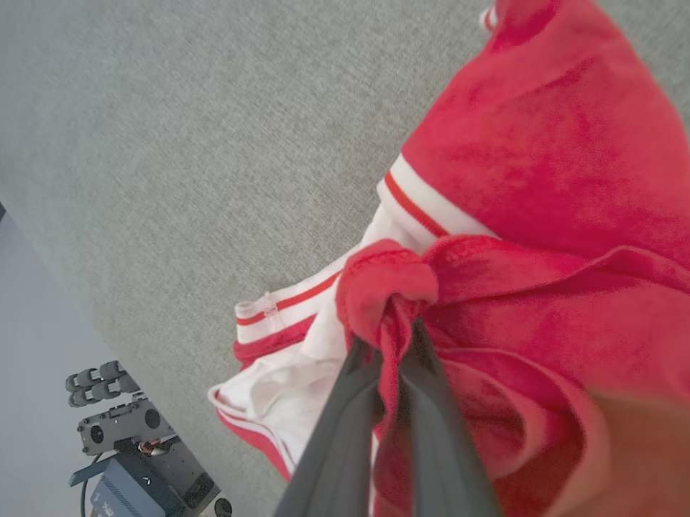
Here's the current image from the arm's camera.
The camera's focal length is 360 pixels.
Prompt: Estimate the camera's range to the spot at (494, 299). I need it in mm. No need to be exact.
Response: 100

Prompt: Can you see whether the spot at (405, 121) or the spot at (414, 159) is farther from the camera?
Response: spot at (405, 121)

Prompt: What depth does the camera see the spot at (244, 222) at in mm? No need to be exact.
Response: 159

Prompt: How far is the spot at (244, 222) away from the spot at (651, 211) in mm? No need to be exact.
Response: 145

